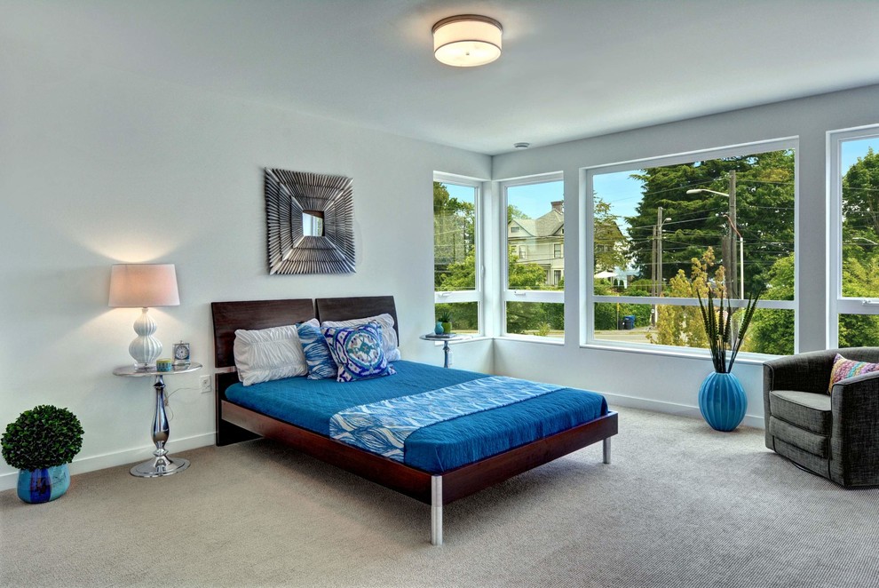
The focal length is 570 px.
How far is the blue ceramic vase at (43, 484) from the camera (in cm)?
313.1
